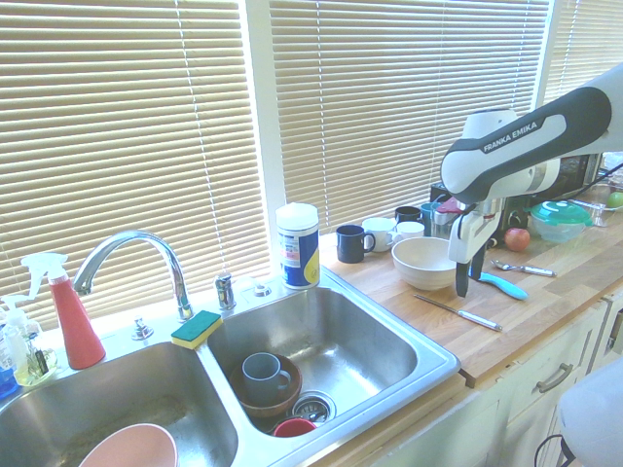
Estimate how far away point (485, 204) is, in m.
0.678
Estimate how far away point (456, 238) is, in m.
0.671
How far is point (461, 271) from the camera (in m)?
0.729
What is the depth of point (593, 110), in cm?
39.4
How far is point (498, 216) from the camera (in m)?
0.789
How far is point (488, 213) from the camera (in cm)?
68.4
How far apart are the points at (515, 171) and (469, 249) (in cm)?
21.1
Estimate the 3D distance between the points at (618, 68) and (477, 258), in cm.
46.6
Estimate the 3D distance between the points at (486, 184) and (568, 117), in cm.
13.8
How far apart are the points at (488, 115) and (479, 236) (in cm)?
21.7
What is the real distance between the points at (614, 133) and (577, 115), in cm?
3.9
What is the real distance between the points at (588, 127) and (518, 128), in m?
0.081
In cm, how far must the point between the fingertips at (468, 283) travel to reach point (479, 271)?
4.2
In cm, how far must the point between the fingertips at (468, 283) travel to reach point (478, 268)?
4.5
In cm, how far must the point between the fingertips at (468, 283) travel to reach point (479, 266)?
4.7
